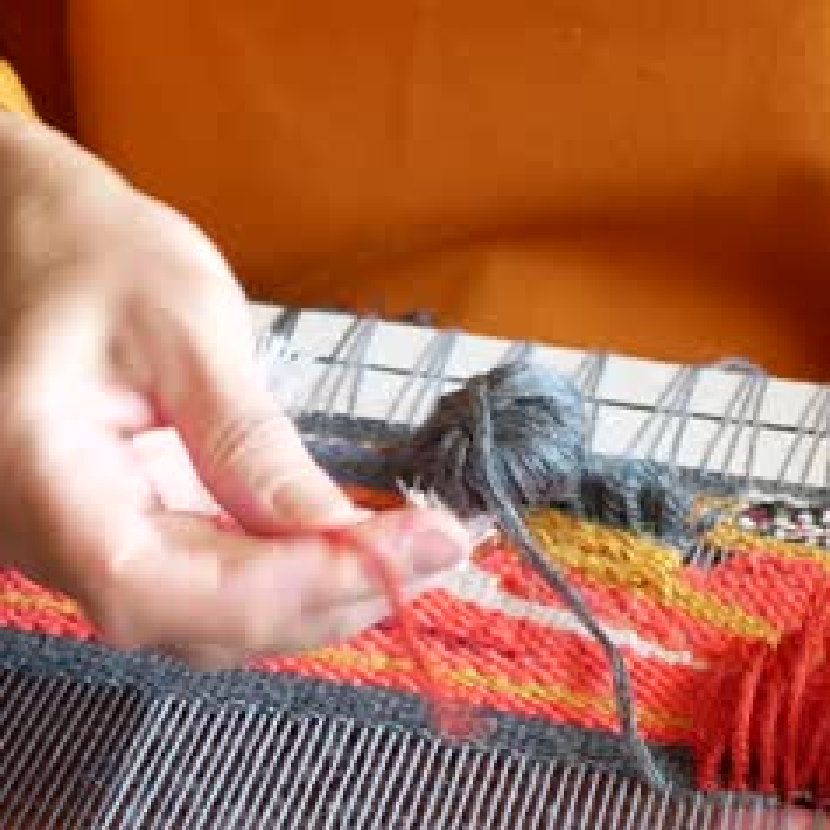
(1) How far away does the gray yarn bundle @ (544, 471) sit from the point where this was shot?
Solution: Approximately 90.1 centimeters.
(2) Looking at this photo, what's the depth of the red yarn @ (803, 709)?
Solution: Approximately 85.0 centimeters.
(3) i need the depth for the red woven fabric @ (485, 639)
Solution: Approximately 88.3 centimeters.
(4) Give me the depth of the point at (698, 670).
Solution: Approximately 87.2 centimeters.
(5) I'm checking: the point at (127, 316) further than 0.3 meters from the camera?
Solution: Yes.
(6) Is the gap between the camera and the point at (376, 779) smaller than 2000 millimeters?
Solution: Yes.
